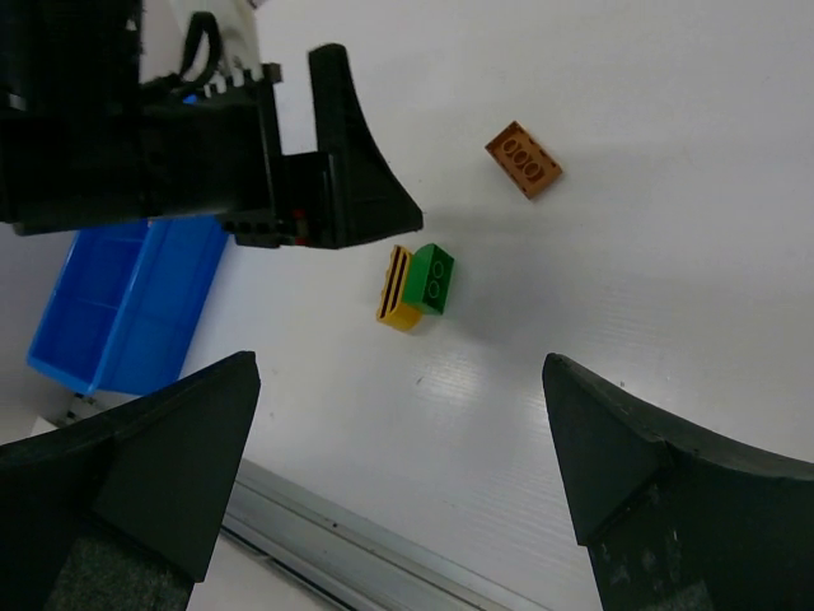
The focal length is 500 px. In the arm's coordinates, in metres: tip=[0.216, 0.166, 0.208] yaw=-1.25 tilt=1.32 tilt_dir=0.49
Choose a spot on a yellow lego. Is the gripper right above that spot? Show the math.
Yellow lego: pixel (394, 312)
Spot straight below the gripper: (592, 437)
Offset right in the image ≈ -0.125 m
Offset up in the image ≈ 0.097 m
Image right, in the arm's axes = (cos(yaw), sin(yaw)) = (cos(-1.25), sin(-1.25)) = (0.315, -0.949)
Image up, in the arm's axes = (-sin(yaw), cos(yaw)) = (0.949, 0.315)
Move = offset right × image right + offset up × image up = -0.125 × (0.315, -0.949) + 0.097 × (0.949, 0.315) = (0.053, 0.149) m
Target = tip + move = (0.216, 0.166) + (0.053, 0.149) = (0.269, 0.315) m
Distance to move = √(0.053² + 0.149²) = 0.158 m
Lined up (within 0.02 m)? 0.158 ≥ 0.02, so no
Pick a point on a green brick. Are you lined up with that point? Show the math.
Green brick: pixel (430, 267)
Spot straight below the gripper: (592, 437)
Offset right in the image ≈ -0.094 m
Offset up in the image ≈ 0.126 m
Image right, in the arm's axes = (cos(yaw), sin(yaw)) = (cos(-1.25), sin(-1.25)) = (0.315, -0.949)
Image up, in the arm's axes = (-sin(yaw), cos(yaw)) = (0.949, 0.315)
Move = offset right × image right + offset up × image up = -0.094 × (0.315, -0.949) + 0.126 × (0.949, 0.315) = (0.090, 0.129) m
Target = tip + move = (0.216, 0.166) + (0.090, 0.129) = (0.306, 0.295) m
Distance to move = √(0.090² + 0.129²) = 0.157 m
Lined up (within 0.02 m)? 0.157 ≥ 0.02, so no
